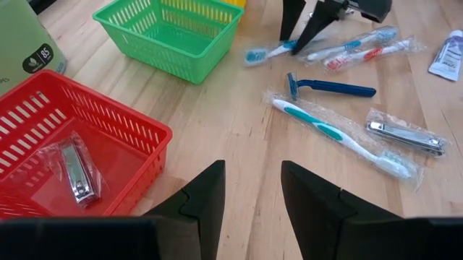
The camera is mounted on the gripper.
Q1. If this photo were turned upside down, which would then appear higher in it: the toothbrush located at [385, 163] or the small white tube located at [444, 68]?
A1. the toothbrush

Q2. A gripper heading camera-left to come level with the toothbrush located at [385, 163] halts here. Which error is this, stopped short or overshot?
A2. overshot

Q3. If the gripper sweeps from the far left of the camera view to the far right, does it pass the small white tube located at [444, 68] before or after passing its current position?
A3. after

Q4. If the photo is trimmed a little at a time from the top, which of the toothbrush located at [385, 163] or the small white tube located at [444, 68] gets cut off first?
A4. the small white tube

